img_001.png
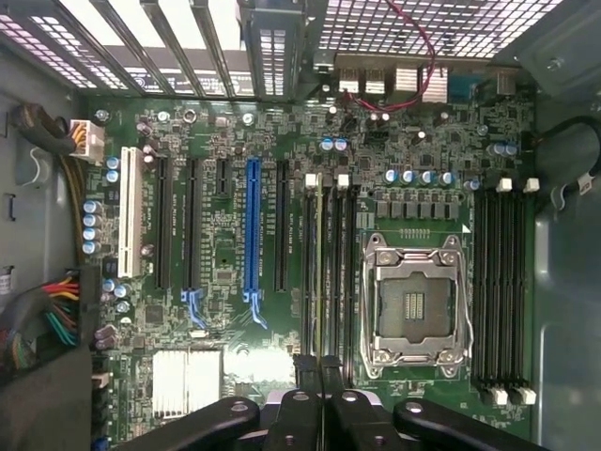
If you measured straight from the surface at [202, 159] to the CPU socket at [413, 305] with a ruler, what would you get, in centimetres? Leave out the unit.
18.2
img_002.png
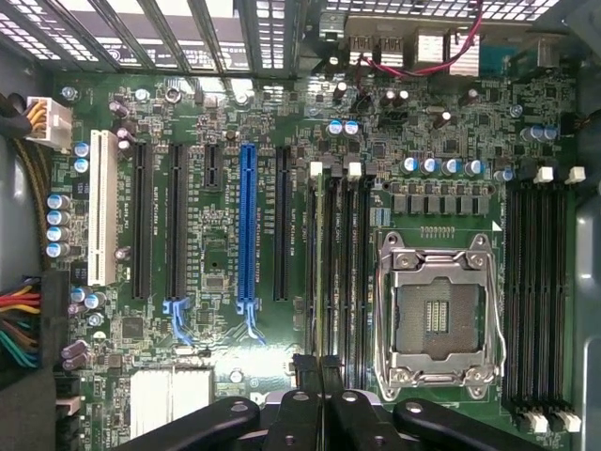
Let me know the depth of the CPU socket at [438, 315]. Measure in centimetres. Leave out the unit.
22.6
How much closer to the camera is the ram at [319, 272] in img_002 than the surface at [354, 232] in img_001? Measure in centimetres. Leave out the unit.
4.1
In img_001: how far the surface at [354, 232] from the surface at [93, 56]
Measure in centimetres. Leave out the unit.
19.0
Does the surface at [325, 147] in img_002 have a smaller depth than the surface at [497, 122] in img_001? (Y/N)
Y
